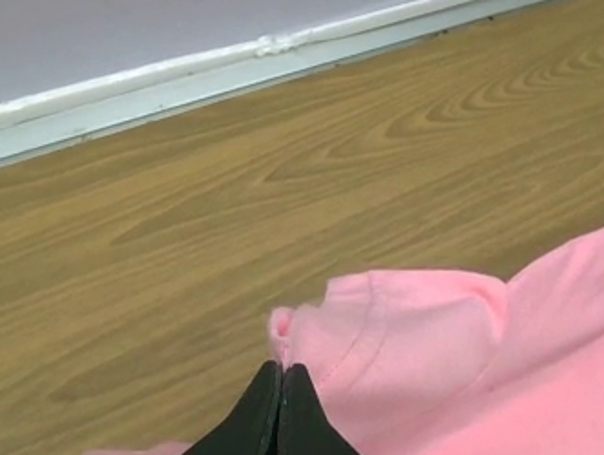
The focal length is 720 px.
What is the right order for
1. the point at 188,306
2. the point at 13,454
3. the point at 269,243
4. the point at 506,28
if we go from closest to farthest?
the point at 13,454 → the point at 188,306 → the point at 269,243 → the point at 506,28

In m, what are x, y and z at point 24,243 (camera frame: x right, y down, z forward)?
(-0.148, 0.009, 0.383)

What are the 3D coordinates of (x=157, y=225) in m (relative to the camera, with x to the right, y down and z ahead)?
(-0.081, 0.000, 0.404)

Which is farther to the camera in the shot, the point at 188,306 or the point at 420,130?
the point at 420,130

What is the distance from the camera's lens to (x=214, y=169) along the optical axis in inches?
17.06

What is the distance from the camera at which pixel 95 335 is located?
362mm

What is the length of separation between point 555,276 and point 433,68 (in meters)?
0.188

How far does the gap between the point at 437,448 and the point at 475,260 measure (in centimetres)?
12.6

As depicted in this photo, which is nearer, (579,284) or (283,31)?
(579,284)

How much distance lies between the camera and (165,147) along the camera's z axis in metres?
0.435

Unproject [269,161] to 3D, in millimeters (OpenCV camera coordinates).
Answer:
(-20, -39, 443)

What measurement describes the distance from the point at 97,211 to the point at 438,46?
10.96 inches

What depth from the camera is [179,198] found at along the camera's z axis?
1.368 ft

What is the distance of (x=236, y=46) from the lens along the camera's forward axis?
0.502 m

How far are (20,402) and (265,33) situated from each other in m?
0.300

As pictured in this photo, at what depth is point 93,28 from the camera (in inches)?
16.99

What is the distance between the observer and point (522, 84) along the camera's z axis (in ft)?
1.724

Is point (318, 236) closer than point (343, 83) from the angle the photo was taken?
Yes

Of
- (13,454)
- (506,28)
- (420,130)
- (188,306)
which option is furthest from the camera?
(506,28)

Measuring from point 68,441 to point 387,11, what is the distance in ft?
1.239

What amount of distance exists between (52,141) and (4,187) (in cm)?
4.3

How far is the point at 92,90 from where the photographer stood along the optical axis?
17.87 inches

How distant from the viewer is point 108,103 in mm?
451
